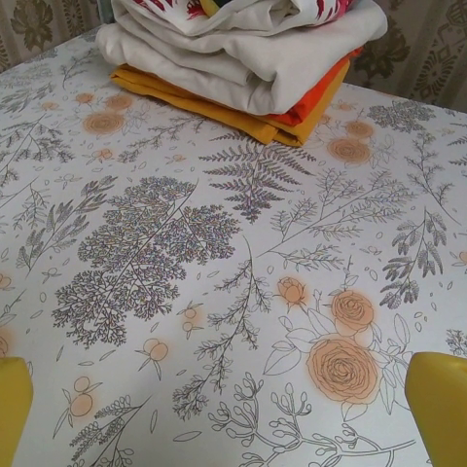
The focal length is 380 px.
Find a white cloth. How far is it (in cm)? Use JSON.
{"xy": [284, 63], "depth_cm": 28.8}
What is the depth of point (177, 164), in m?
0.329
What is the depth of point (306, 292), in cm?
24.4
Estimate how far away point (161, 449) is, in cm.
18.1
